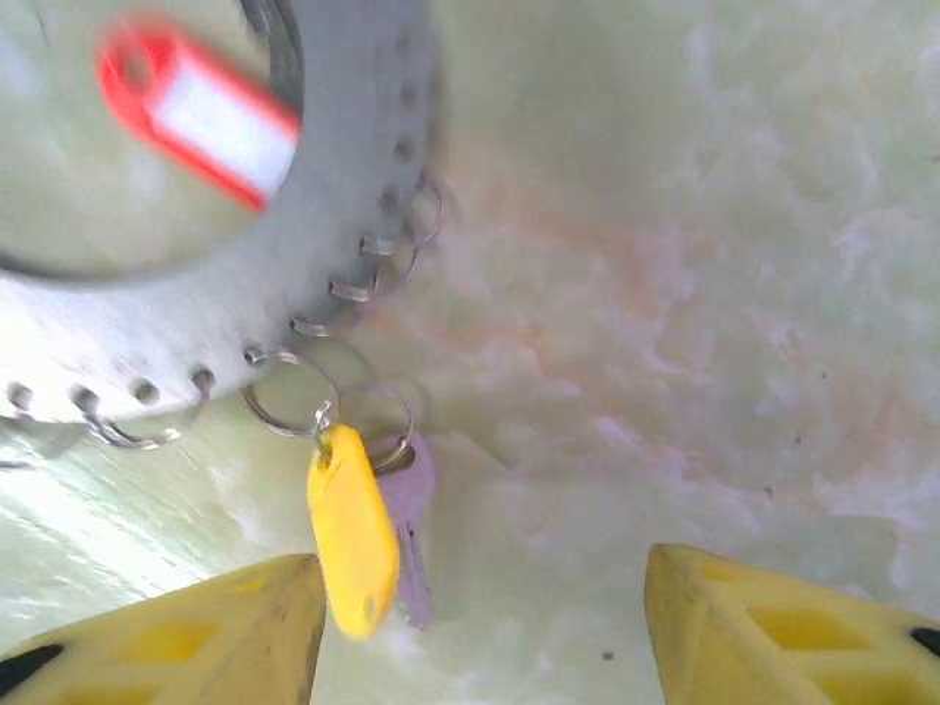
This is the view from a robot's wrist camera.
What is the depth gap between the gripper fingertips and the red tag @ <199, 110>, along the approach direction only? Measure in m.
0.062 metres
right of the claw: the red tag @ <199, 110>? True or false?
False
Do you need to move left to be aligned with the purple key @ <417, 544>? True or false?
True
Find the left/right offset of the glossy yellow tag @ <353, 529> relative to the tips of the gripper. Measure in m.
Left: 0.026 metres
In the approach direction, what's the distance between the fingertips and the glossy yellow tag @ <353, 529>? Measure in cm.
2.2 centimetres
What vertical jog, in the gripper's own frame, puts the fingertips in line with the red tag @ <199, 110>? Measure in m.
Up: 0.068 metres
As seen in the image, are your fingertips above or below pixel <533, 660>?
Above
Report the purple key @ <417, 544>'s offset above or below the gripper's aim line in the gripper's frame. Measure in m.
Down: 0.035 metres
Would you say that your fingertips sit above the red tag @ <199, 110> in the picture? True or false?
False
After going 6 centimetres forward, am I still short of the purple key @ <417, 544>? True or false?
False
